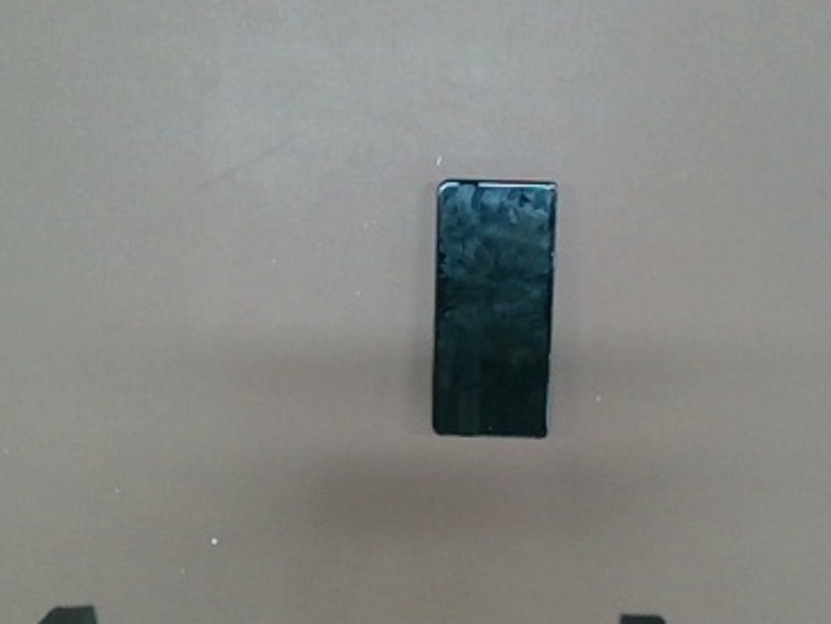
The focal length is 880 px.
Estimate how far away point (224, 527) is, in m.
0.558
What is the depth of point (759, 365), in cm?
54.8
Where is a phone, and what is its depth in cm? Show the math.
Location: (497, 224)
Edges: (490, 433), (497, 181)
Apparent size = sqrt((497 - 490)^2 + (433 - 181)^2) = 252 px
Physical size ≈ 15.5 cm
Distance from the camera = focal length * physical size / apparent size = 880 * 15.5 / 252 = 54.1 cm
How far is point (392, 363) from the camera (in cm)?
54.6
